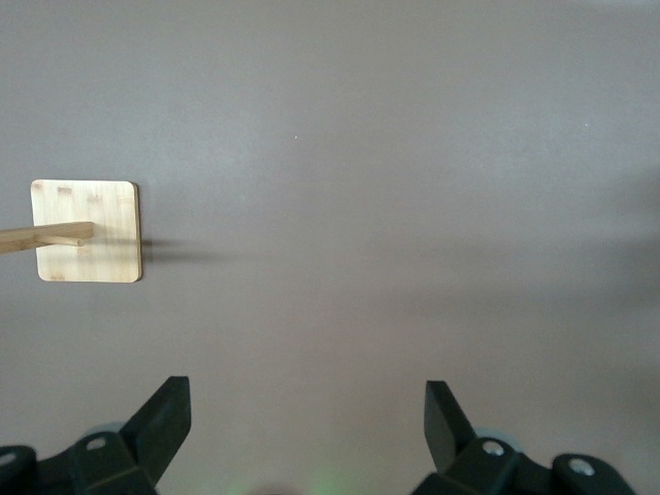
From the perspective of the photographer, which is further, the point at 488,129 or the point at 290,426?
the point at 290,426

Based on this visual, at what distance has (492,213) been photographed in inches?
25.27

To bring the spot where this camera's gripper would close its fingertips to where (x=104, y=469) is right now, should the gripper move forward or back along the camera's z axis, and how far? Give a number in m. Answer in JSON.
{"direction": "back", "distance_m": 0.065}

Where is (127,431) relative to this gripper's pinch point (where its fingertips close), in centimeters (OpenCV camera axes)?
(-5.0, -0.9, -4.8)

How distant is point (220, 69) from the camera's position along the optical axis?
0.604 meters

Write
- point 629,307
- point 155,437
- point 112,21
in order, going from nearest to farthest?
point 155,437
point 112,21
point 629,307

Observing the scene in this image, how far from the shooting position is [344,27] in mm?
600

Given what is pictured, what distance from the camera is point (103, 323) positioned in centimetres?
65.4

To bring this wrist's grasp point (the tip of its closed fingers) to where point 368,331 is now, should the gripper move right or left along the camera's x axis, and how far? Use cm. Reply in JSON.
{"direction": "right", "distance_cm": 6.9}

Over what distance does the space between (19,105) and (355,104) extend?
514mm

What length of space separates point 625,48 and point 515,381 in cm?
55.6

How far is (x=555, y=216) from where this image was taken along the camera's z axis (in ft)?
2.113

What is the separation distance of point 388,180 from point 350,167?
6.4 centimetres

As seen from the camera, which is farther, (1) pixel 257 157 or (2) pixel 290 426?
(2) pixel 290 426

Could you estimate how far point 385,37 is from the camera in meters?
0.603

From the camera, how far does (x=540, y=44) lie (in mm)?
608

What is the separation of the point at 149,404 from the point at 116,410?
66.5cm

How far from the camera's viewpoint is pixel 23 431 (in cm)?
67.6

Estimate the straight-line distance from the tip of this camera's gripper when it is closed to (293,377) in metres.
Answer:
0.533

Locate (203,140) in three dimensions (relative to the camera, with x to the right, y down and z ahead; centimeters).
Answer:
(-20.1, -17.2, 61.8)

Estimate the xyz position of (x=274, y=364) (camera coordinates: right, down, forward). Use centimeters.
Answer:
(-9.8, 18.8, 66.9)

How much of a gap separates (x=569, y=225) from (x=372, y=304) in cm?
34.6

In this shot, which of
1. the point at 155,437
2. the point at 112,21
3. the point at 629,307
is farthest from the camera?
the point at 629,307

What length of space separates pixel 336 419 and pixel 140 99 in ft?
1.988

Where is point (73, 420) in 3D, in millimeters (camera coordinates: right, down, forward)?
(-443, 287, 675)

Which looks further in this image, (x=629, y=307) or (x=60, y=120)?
(x=629, y=307)

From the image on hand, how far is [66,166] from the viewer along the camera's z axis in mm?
619
